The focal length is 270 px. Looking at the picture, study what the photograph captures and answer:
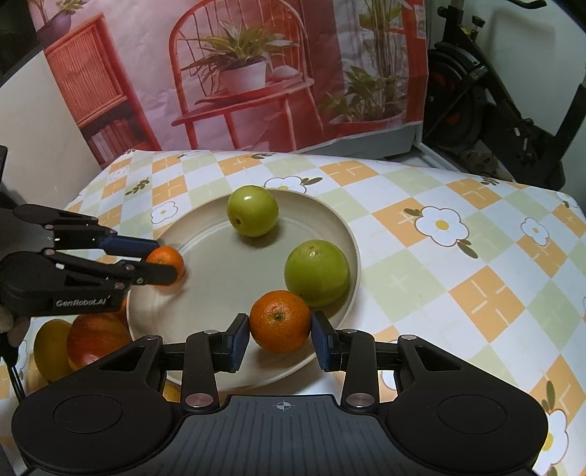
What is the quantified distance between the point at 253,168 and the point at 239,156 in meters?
0.056

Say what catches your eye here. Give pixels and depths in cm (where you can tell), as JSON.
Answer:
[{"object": "printed backdrop", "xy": [238, 73], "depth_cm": 66.9}, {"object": "small orange", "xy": [169, 258], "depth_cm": 22.8}, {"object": "tablecloth", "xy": [458, 286], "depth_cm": 18.7}, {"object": "yellow fruit", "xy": [51, 348]}, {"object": "beige plate", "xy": [220, 278], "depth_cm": 23.7}, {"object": "red-orange fruit", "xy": [95, 341], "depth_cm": 15.8}]

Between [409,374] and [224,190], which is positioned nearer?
[409,374]

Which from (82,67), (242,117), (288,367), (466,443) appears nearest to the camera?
(466,443)

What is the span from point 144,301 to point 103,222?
0.223m

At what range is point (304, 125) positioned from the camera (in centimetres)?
86.1

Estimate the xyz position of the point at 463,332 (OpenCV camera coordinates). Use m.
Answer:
(0.134, 0.056, 0.162)

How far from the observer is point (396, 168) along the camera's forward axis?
307 mm

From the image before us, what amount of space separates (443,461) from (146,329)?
0.222 metres

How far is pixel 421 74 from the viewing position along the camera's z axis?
0.788m

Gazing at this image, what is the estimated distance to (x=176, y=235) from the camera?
26.5 cm

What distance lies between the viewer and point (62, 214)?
0.606 ft

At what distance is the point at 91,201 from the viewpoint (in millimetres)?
420

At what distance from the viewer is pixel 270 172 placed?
0.343 metres

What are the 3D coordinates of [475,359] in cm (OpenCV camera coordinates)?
(13.8, 7.3, 14.7)

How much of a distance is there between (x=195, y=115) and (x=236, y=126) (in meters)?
0.139

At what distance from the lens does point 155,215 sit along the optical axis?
1.096ft

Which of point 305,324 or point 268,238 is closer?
point 305,324
